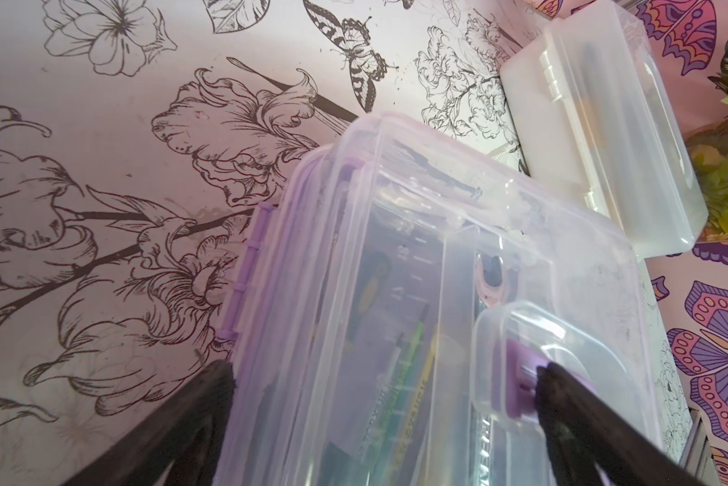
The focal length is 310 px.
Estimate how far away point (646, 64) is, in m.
0.34
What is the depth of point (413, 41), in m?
0.32
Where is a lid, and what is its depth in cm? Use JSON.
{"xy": [603, 148], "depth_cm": 33.2}
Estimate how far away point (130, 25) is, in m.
0.17
